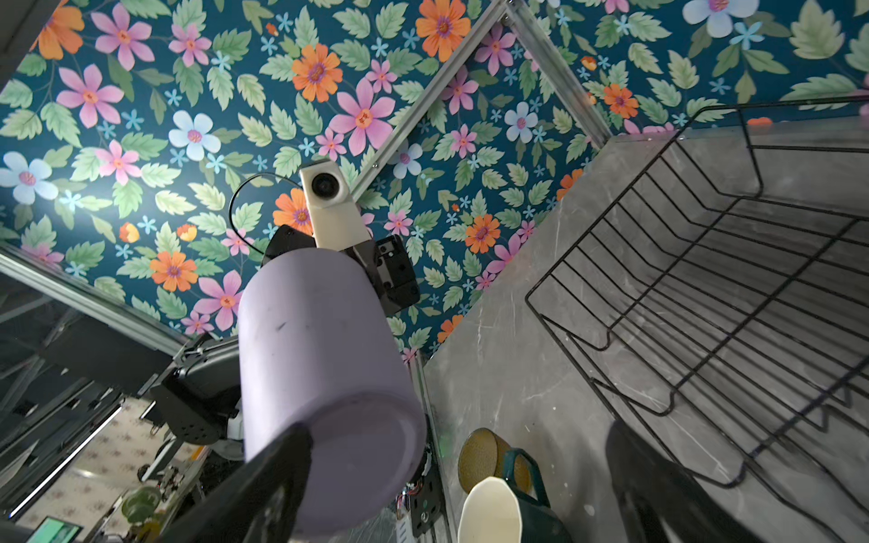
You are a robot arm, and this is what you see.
If the robot picked up the teal mug, it would carry it to the dish rack @ (707, 323) by moving it to the right in the frame.
Measured against the lilac tumbler, the dish rack @ (707, 323) falls to the right in the image.
the teal mug is the destination; in depth from the camera, the lilac tumbler goes farther
the on-screen vertical direction for getting the lilac tumbler to the teal mug is down
For the dish rack @ (707, 323) versus the teal mug in the camera frame, the vertical direction is up.
Judged by distance to the camera, the lilac tumbler versus the dish rack @ (707, 323) is closer.
